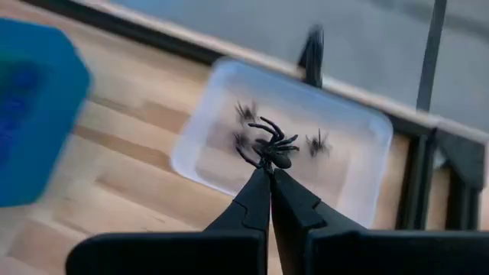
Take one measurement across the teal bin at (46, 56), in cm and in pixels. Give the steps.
True span ≈ 17.0 cm
Edges: (44, 26), (44, 189)
Span in the image = 189 − 26 = 163 px
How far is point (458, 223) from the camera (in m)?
0.268
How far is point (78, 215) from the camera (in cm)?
26.4
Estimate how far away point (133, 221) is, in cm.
26.5
